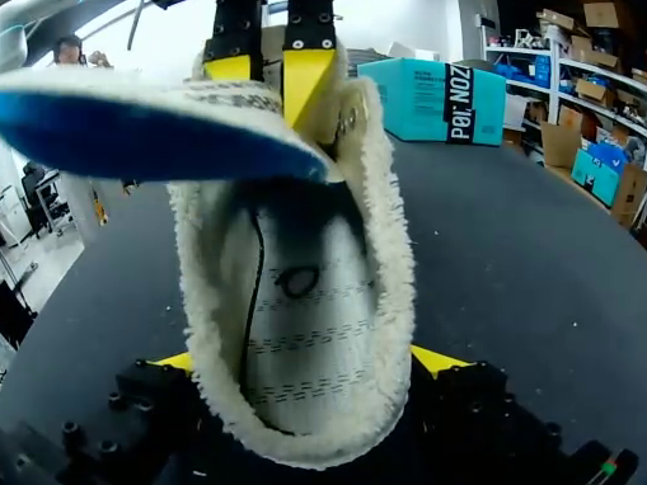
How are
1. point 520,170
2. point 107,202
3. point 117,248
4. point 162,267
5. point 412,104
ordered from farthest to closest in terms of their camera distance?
1. point 107,202
2. point 412,104
3. point 520,170
4. point 117,248
5. point 162,267

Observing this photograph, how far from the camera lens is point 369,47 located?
2.52m

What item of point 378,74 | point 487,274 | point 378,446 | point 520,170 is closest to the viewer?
point 378,446

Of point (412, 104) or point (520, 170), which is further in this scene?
point (412, 104)

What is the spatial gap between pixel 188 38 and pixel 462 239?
132.82 inches

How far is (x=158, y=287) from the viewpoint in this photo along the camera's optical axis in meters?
0.16

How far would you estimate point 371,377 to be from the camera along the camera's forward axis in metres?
0.07

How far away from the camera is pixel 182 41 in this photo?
6.741 ft

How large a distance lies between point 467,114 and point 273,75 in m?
0.42

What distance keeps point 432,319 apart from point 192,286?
11.4cm

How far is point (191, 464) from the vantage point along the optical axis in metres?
0.07

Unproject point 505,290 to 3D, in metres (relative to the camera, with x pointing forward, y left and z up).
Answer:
(0.138, -0.114, -0.029)

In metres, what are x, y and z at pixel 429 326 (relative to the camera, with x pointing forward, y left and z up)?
(0.124, -0.054, -0.042)

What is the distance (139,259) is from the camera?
18.9cm

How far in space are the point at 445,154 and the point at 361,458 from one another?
401mm

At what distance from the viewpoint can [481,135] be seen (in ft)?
1.34

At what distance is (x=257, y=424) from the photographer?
68mm

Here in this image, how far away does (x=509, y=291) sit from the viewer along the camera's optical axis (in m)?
0.14

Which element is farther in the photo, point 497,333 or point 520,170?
point 520,170

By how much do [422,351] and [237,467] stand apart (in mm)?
86

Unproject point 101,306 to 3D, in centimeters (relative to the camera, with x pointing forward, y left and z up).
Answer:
(14.3, 16.5, -4.7)

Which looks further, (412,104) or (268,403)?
(412,104)

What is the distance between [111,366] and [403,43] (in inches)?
143.68
